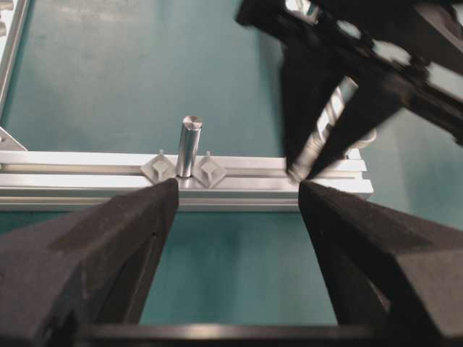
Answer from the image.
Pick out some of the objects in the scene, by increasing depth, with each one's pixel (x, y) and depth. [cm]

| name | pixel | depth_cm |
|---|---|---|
| metal cylinder pin | [192, 126] | 27.9 |
| aluminum profile rail | [30, 181] | 29.9 |
| metal diamond-shaped block | [159, 169] | 31.4 |
| metal diamond-shaped block | [207, 171] | 31.9 |

